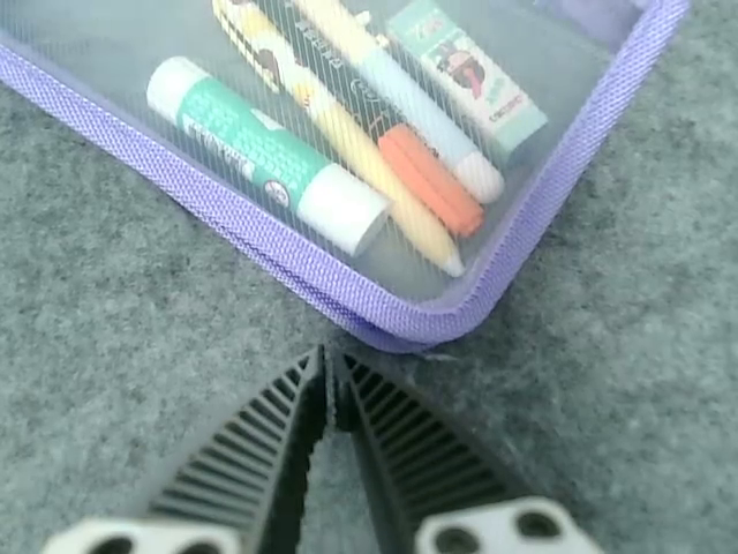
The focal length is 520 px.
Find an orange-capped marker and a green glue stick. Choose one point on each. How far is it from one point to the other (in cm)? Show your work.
Orange-capped marker: at (434, 178), depth ≈ 16.8 cm
Green glue stick: at (266, 156), depth ≈ 16.1 cm
Gap in the image plane ≈ 5.3 cm
Depth gap = 16.8 - 16.1 = 0.7 cm
Straight-line distance = sqrt(gap in the image plane^2 + depth gap^2) = sqrt(5.3^2 + 0.7^2) = 5.3 cm
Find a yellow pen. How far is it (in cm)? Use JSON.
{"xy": [382, 186], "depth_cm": 16.9}
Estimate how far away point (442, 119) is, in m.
0.17
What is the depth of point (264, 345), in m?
0.16
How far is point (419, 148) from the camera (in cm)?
17.2
